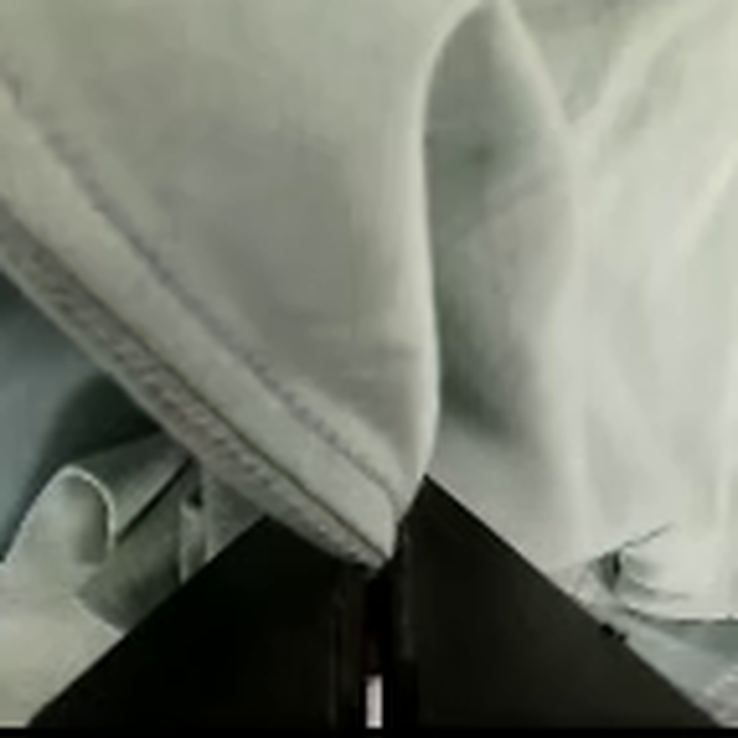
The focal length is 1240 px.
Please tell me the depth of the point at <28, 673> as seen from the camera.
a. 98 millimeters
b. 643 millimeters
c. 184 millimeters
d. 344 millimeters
c. 184 millimeters
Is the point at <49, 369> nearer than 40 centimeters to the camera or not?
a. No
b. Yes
b. Yes
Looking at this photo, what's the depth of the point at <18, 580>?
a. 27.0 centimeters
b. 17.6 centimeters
b. 17.6 centimeters
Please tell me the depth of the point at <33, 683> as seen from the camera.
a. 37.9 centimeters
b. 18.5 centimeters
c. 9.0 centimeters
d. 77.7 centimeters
b. 18.5 centimeters
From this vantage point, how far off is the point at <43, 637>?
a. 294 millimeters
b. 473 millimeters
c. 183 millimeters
c. 183 millimeters
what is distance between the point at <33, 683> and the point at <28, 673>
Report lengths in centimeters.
0.2 centimeters
